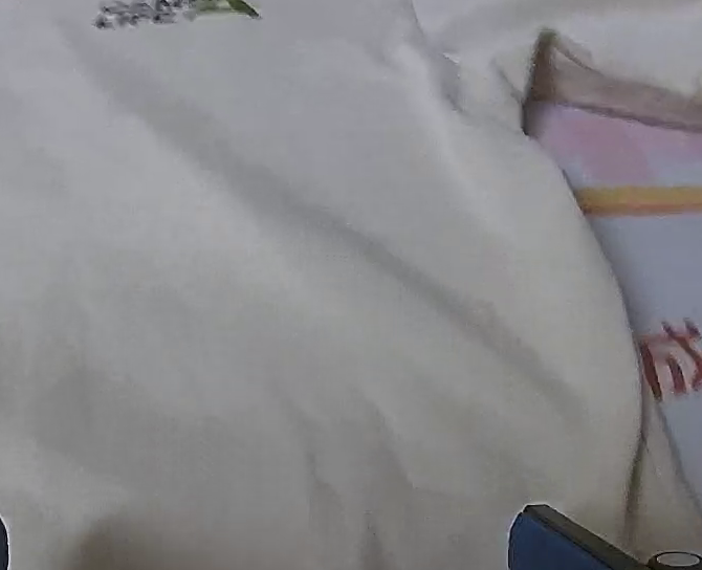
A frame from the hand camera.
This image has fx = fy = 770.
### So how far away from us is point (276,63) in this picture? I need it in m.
0.307 metres

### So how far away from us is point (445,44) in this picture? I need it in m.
0.319 metres

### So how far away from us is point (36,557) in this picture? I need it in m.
0.156 metres

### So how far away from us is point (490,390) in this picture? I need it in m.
0.192 metres

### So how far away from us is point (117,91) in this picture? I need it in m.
0.291 metres

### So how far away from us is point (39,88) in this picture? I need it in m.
0.296 metres

